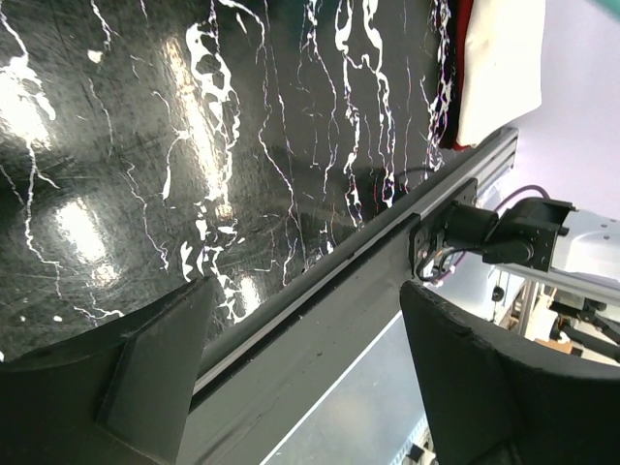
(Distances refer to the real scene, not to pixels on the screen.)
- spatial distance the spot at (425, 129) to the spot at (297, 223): 8.7 inches
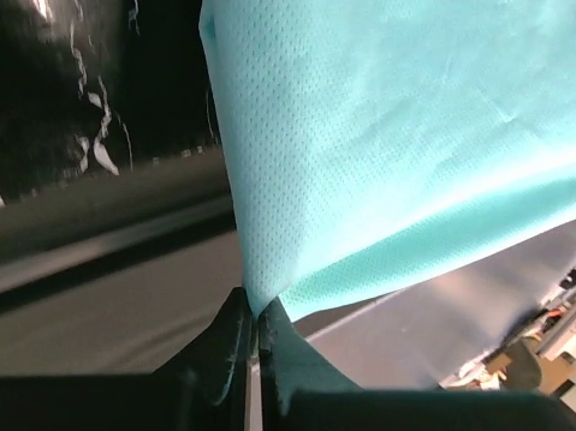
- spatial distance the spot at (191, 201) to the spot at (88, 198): 1.6 inches
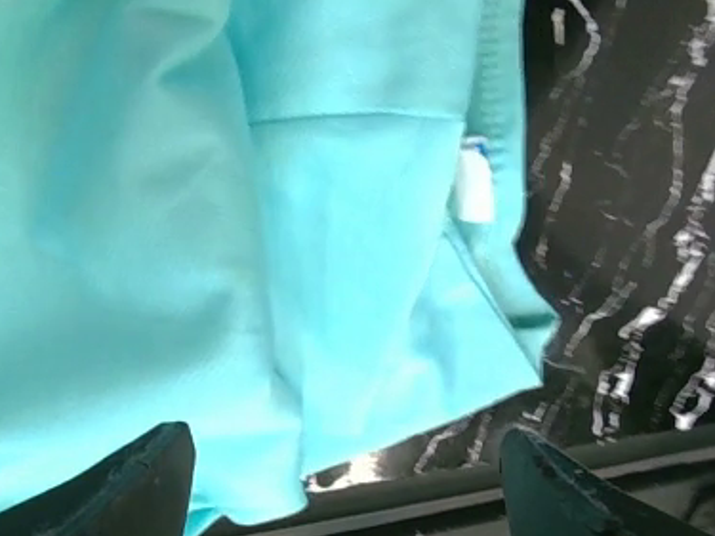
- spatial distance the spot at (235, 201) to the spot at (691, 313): 10.3 inches
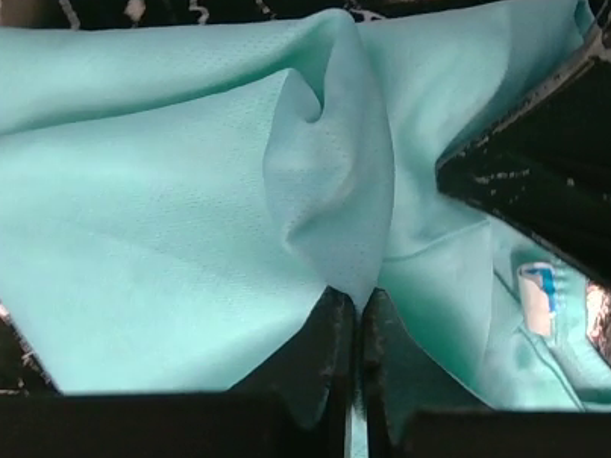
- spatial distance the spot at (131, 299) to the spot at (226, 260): 1.5 inches
